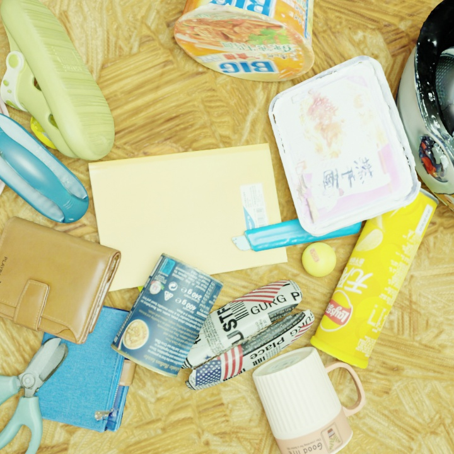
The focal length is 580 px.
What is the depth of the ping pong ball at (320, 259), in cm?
67.7
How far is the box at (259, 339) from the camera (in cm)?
65.9
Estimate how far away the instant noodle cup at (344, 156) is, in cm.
64.5
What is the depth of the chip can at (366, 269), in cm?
67.1
